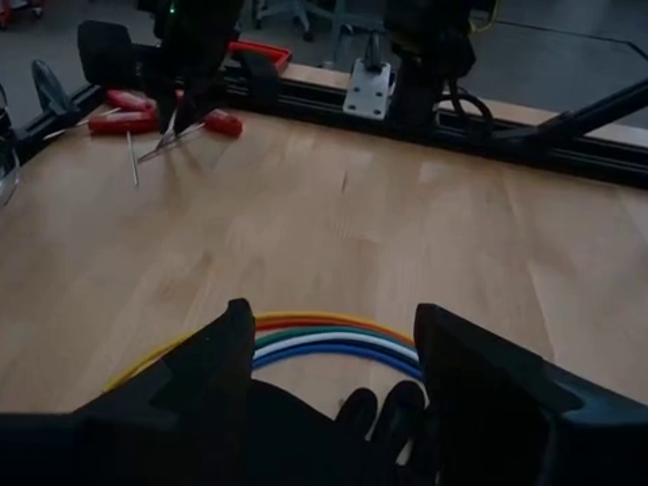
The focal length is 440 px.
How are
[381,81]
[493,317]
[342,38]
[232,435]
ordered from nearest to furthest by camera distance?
[232,435] < [493,317] < [381,81] < [342,38]

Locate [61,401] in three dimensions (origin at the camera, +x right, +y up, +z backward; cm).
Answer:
(-15.1, -9.1, -23.8)

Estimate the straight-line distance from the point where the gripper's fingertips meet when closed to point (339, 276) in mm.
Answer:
240

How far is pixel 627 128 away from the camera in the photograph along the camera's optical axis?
2.089 ft

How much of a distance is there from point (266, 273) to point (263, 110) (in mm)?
270

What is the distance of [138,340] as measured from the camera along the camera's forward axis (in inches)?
10.86

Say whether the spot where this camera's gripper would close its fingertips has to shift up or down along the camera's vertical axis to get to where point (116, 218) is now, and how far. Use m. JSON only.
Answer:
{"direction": "up", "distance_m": 0.041}

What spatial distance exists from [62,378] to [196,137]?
302 mm

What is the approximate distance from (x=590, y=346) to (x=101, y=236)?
38.5 centimetres

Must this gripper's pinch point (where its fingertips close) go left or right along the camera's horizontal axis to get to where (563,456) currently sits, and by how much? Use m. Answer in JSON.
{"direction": "right", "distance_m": 0.029}

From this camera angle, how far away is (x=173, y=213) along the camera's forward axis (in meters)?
0.37

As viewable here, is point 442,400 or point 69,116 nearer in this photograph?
point 442,400

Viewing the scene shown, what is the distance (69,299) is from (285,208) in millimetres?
194

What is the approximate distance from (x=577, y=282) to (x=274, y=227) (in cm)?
26.3

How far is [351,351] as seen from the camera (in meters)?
0.29

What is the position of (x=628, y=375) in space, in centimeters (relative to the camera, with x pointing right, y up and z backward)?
(21.3, -9.4, -32.0)

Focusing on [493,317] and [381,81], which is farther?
[381,81]

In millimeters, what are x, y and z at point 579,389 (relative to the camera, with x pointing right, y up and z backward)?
(37, -21, -66)

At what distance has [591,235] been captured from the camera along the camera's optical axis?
444mm

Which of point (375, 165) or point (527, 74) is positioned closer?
point (375, 165)

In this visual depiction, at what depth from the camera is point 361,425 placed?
246 millimetres

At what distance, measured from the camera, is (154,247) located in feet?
1.12

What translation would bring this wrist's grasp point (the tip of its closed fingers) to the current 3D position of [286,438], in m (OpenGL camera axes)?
(-0.020, -0.072, -0.095)

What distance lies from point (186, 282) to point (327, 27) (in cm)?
326.6

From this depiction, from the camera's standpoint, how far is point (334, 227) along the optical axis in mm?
394

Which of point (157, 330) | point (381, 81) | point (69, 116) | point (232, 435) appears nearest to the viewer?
point (232, 435)

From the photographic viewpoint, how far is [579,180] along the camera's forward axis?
1.710 feet
